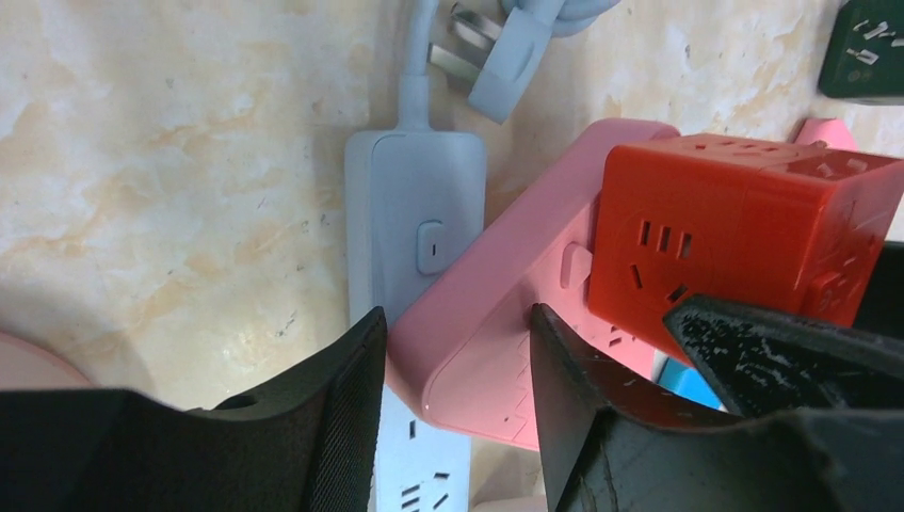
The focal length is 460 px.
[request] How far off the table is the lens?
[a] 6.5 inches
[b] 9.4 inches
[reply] a
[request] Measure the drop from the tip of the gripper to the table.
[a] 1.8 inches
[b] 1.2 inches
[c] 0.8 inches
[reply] a
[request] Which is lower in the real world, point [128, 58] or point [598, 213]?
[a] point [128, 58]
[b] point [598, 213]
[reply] a
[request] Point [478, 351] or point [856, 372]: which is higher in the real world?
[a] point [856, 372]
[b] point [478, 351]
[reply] a
